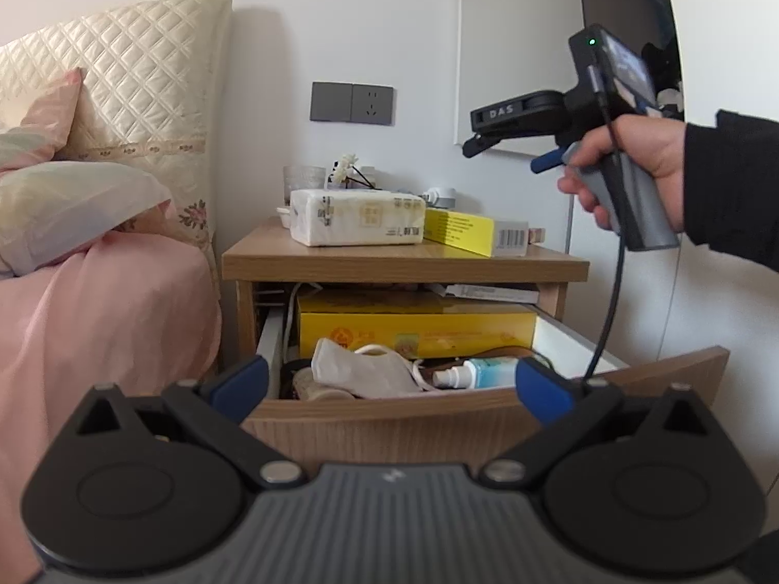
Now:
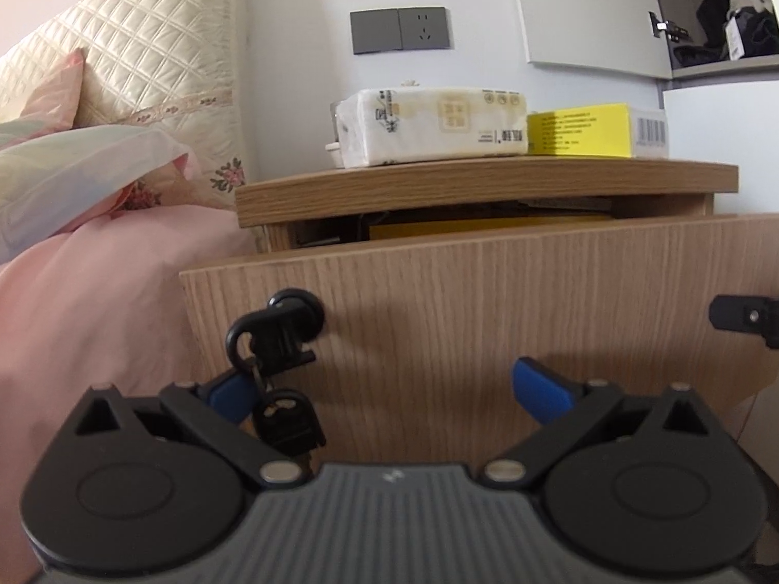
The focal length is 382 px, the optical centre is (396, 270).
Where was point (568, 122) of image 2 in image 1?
[455, 223]
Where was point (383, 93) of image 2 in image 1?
[324, 198]
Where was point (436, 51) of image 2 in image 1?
[378, 126]
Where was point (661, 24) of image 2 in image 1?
hidden
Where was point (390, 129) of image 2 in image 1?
[326, 223]
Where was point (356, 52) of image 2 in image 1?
[311, 118]
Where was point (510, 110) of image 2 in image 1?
[412, 213]
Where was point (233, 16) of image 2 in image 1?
[215, 71]
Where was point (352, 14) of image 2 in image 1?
[314, 84]
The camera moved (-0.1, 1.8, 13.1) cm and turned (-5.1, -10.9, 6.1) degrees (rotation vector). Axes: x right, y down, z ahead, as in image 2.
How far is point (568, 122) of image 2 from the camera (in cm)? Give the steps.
Match in image 1: (455, 223)
Lens distortion: too large to triangulate
Depth by eye ≈ 27.0 cm
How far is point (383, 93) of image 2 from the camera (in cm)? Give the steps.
Match in image 1: (324, 198)
Lens distortion: too large to triangulate
Depth by eye ≈ 23.0 cm
